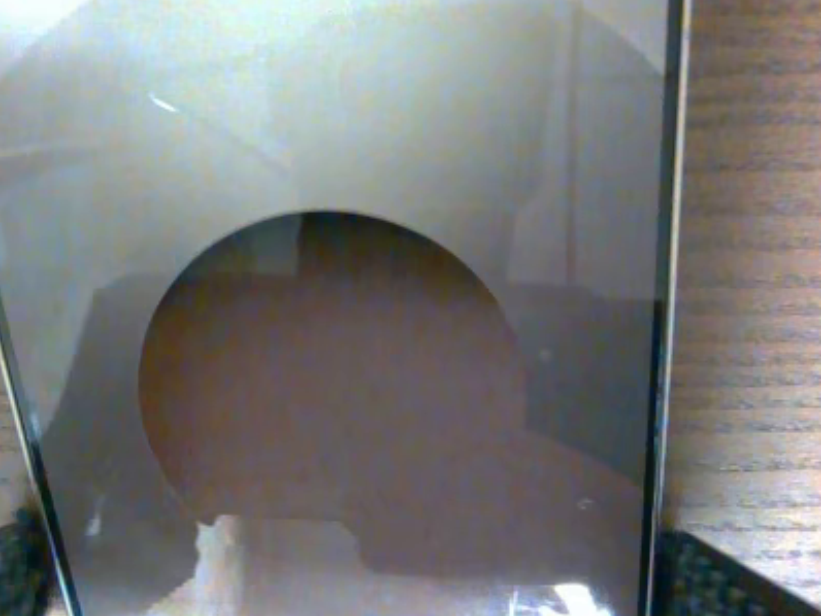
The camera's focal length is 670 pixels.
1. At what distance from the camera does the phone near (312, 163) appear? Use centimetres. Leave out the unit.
7.1
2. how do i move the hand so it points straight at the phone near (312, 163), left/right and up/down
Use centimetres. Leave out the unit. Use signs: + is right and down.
-0.4, -5.7
